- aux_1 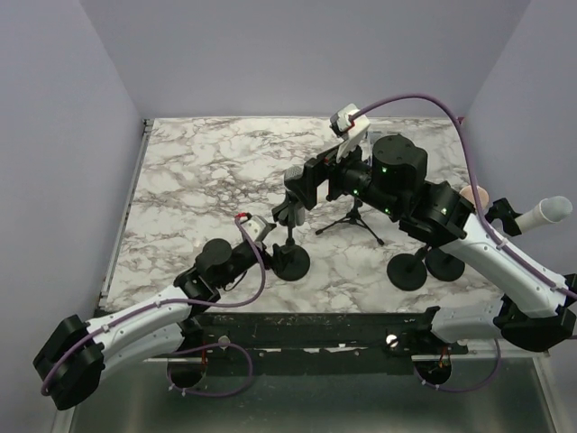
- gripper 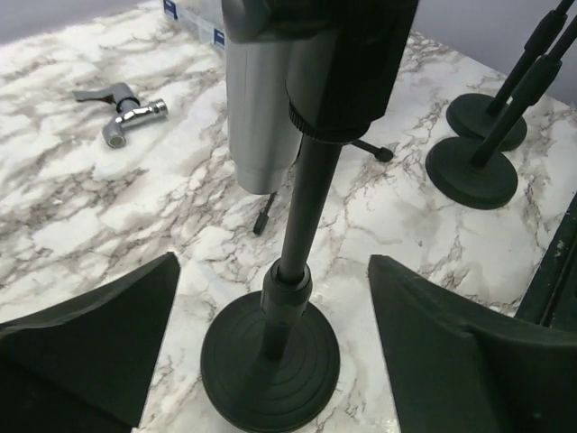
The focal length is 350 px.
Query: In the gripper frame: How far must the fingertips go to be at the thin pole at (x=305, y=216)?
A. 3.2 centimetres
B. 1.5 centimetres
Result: A. 3.2 centimetres
